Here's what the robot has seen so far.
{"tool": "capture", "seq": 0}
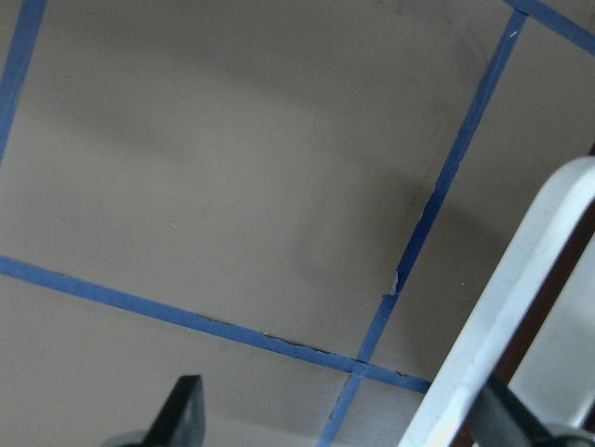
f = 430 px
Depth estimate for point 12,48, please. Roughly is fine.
approx. 208 millimetres

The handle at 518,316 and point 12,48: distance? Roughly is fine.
approx. 251 millimetres

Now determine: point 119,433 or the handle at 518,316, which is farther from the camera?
point 119,433

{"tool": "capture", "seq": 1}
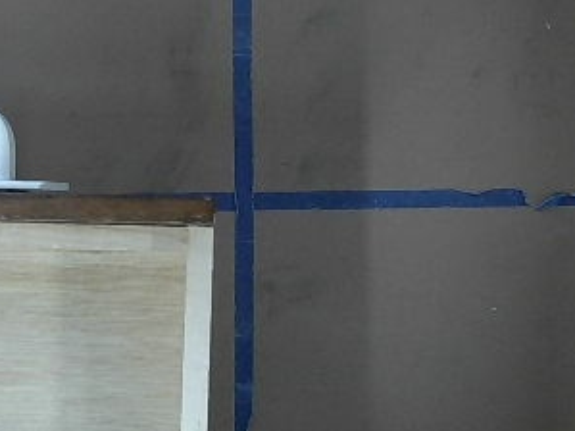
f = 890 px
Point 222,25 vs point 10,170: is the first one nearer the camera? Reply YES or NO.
NO

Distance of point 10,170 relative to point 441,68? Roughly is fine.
approx. 245 millimetres

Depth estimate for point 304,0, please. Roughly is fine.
approx. 464 millimetres

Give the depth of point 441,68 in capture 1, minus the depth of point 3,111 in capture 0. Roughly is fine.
263 millimetres

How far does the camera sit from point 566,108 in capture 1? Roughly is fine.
approx. 487 millimetres

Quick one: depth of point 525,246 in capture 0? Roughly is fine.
approx. 142 millimetres

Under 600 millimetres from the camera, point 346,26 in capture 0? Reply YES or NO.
YES

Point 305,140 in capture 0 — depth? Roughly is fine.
approx. 245 millimetres

